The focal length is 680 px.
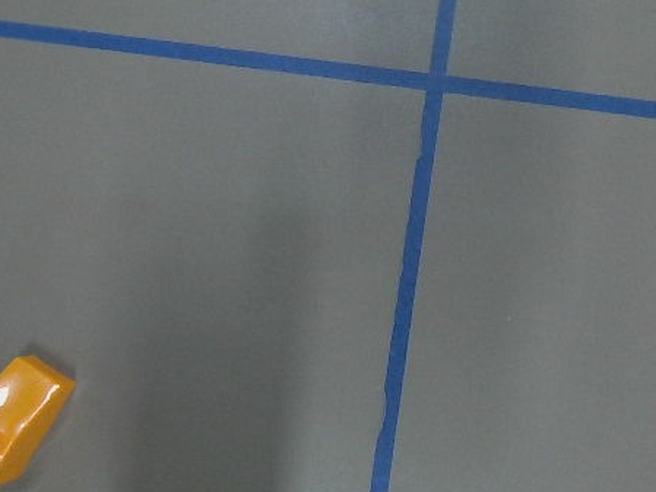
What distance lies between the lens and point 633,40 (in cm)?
39.3

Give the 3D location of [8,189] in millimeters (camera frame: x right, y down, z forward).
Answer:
(-188, -33, 400)

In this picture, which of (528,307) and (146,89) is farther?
(146,89)

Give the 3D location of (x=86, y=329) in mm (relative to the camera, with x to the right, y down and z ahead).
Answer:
(-138, 48, 388)

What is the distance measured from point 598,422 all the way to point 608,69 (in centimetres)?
20.1

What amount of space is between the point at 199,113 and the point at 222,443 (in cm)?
19.1

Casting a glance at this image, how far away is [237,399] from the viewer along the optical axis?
1.241 ft

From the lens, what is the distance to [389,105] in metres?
0.395

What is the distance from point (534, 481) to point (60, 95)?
0.350 metres

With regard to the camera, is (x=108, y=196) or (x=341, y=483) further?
(x=108, y=196)

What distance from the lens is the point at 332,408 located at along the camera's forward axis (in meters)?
0.375

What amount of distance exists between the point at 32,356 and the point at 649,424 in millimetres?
346

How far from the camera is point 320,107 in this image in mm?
397

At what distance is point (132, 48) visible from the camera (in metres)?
0.407

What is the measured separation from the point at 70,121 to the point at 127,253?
0.086 metres

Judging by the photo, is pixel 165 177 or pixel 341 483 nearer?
pixel 341 483

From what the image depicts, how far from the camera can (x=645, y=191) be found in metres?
0.382

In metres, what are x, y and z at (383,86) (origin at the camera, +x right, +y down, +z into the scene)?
(0.032, -0.092, 0.396)

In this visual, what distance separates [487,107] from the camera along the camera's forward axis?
392 mm

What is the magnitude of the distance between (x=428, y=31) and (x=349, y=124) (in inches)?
2.83

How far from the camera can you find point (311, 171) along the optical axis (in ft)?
1.287
